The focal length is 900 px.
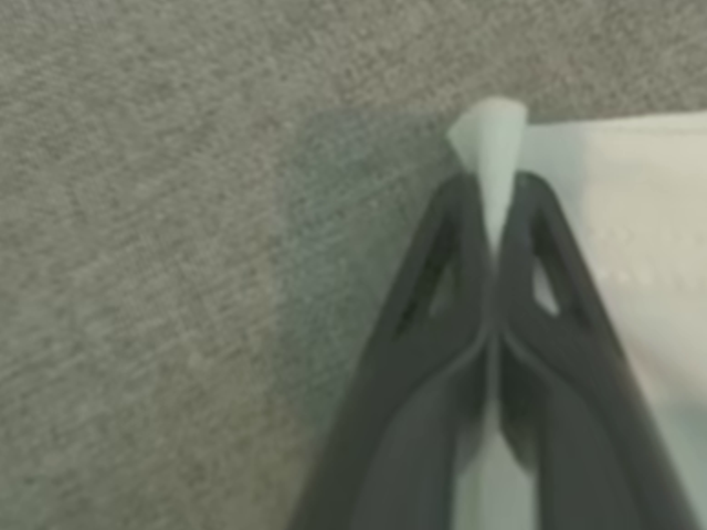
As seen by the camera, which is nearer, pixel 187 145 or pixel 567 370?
pixel 567 370

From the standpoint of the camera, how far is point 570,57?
0.099m

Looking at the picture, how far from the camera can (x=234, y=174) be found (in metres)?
0.102

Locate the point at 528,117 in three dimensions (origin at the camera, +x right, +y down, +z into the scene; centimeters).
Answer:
(2.0, -1.7, 9.9)

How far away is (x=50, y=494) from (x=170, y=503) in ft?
0.042

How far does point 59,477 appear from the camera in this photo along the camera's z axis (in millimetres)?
101

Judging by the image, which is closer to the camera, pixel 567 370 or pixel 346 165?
pixel 567 370

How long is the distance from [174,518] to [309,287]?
2.7 cm

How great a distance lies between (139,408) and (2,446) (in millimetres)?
15

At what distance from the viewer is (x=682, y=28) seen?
0.097 m

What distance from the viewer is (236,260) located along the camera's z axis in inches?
3.97

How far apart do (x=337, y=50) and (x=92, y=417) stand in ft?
0.157

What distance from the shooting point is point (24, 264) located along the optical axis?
103mm

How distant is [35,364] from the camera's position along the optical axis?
10.2cm

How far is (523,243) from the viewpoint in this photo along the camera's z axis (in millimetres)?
90

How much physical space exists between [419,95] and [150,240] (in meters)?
0.034

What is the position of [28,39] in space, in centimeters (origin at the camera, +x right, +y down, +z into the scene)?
(-3.7, -2.6, 10.6)

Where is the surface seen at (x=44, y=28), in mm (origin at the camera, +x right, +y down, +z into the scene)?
(-36, -28, 106)

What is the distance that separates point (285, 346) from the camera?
0.327ft
